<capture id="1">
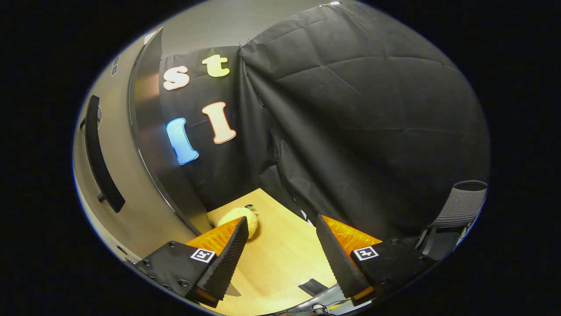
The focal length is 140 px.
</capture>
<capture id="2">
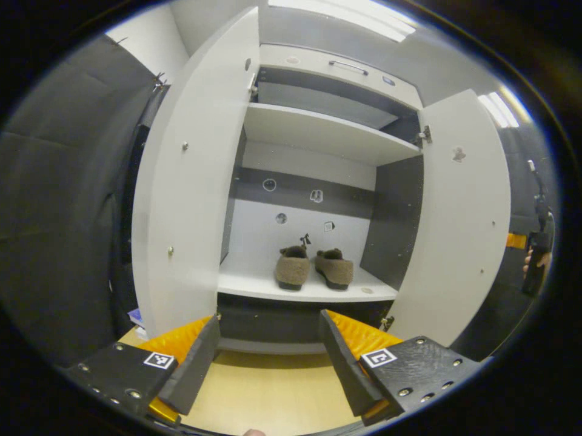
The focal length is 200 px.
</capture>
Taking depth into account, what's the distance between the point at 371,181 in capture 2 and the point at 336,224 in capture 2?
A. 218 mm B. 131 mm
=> A
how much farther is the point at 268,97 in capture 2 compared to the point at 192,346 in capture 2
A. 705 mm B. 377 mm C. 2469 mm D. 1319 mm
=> B
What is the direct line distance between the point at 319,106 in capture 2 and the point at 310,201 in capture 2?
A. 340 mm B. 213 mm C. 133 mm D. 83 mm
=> A
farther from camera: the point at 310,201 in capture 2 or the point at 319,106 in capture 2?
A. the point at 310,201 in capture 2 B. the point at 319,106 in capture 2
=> A
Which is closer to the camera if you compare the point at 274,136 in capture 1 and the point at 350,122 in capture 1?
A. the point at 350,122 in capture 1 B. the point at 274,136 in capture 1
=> A
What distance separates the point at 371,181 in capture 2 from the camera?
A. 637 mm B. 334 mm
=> A
